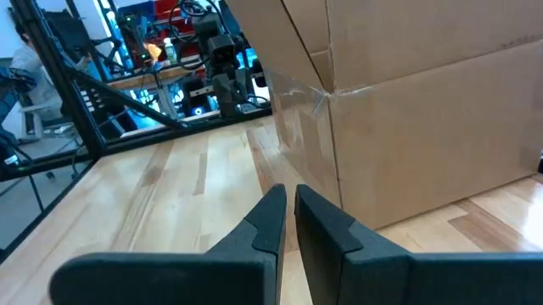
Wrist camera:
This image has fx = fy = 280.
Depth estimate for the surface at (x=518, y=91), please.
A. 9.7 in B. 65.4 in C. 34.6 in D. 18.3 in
A
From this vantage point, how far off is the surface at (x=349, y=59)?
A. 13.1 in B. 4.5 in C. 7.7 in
C
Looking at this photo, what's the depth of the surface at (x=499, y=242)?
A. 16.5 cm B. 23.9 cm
B
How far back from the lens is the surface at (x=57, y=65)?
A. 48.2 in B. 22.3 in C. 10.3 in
B
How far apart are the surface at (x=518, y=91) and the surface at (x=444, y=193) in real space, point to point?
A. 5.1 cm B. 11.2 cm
B
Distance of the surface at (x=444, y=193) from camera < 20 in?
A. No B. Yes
B
